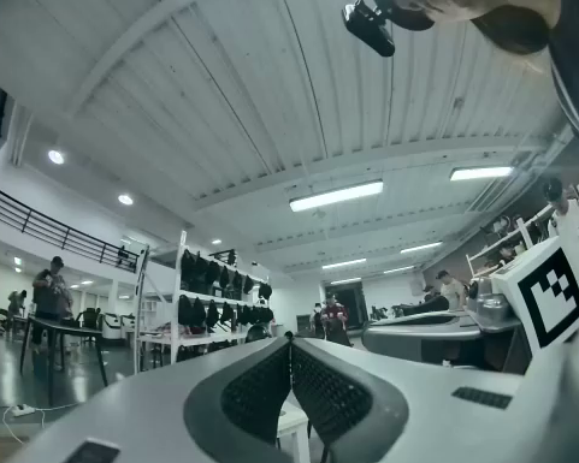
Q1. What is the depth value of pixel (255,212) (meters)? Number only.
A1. 3.04

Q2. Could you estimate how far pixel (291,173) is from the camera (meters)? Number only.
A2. 2.20

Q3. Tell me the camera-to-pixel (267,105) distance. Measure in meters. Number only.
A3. 1.51

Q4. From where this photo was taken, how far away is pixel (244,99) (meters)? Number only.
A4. 1.42

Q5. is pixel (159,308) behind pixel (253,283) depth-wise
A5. yes

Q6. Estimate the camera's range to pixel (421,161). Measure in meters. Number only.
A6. 2.15

